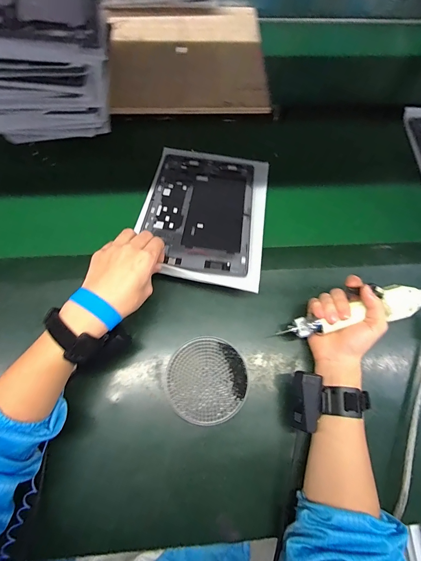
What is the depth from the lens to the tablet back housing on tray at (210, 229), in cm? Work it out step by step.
Edges: (134, 226), (262, 247)
Physical size across the view: about 21.5 cm
Size in the image = sqrt((262 - 134)^2 + (247 - 226)^2) = 130 px
Focal length: about 300 px
Depth = focal length * physical size / size in the image = 300 * 21.5 / 130 = 49.6 cm
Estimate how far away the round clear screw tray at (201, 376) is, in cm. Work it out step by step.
Edges: (206, 336), (206, 426)
Physical size across the view: about 12.5 cm
Size in the image = 426 - 336 = 90 px
Depth = focal length * physical size / size in the image = 300 * 12.5 / 90 = 41.7 cm
